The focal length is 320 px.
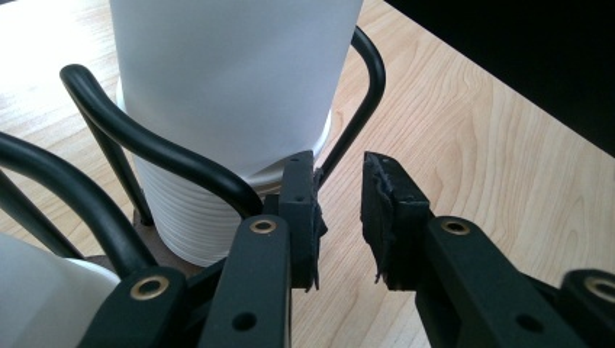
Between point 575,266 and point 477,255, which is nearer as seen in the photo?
point 477,255

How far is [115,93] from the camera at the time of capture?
0.226 m

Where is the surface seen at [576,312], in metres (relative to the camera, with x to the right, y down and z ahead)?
(0.046, 0.024, 0.054)

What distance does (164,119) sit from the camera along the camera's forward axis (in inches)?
3.41

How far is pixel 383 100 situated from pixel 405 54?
94 mm

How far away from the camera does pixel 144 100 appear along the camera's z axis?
85 millimetres

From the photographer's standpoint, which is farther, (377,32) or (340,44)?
(377,32)

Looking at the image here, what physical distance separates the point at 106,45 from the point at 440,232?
28.6 centimetres

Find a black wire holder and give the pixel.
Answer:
(145,148)

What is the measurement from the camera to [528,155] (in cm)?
31.9

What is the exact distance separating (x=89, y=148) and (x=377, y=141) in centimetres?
21.4

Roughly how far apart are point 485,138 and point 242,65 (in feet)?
1.018

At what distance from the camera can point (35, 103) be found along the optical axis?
20.8cm

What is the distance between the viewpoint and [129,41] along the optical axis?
0.074m

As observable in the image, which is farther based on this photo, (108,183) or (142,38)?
(108,183)

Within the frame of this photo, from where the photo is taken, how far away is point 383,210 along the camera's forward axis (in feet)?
0.278

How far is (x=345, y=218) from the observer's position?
224 millimetres

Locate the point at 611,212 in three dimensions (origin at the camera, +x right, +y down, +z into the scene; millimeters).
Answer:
(297, 37, 306)
